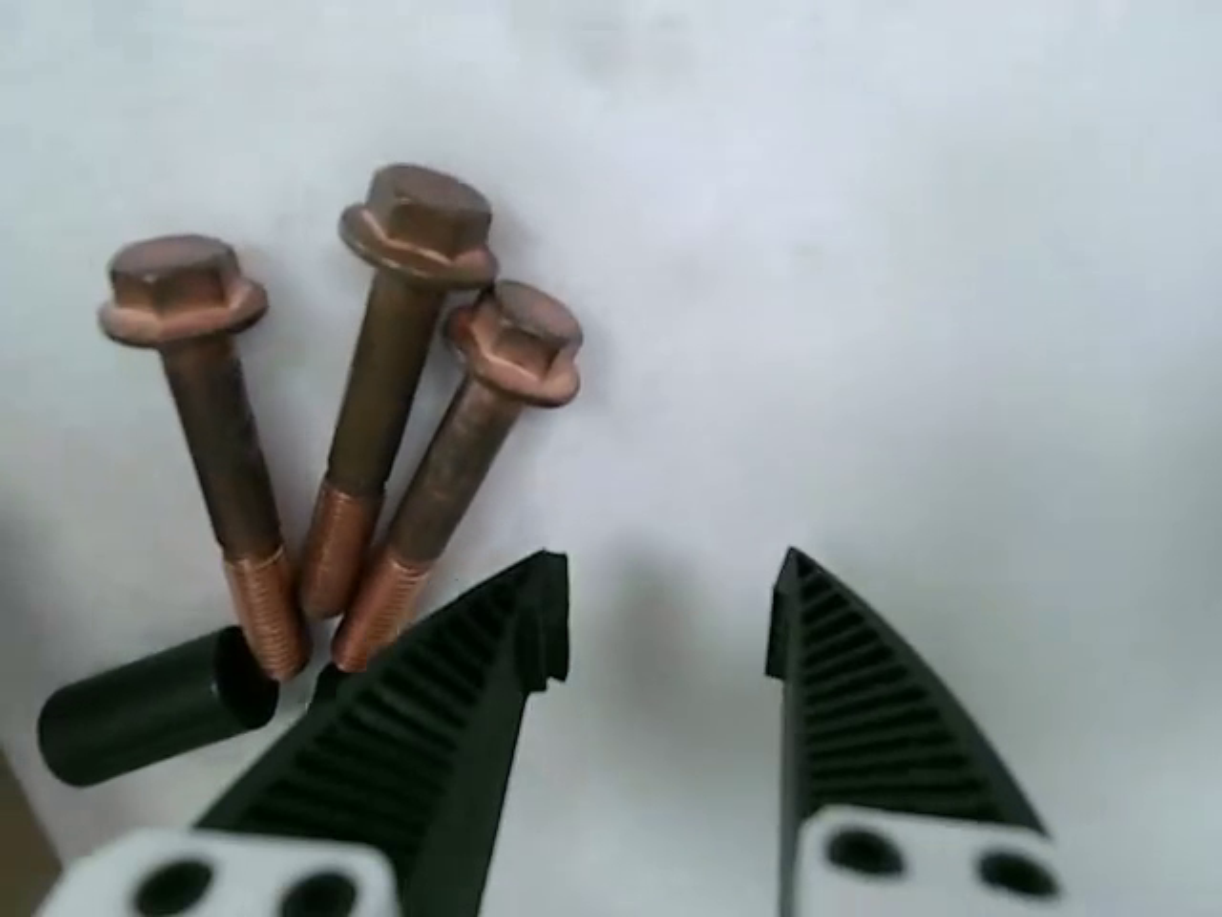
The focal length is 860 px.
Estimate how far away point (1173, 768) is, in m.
0.188
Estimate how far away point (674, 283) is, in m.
0.132
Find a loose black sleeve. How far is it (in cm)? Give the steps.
Pixel: (144, 705)
Endpoints: (137, 661), (173, 756)
Span in pixels = √((173 − 137)² + (756 − 661)²) = 102 px
Real span ≈ 1.7 cm
Distance = focal length × real span ÷ span in pixels = 860 × 1.7 ÷ 102 = 14.3 cm
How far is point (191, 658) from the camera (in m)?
0.146
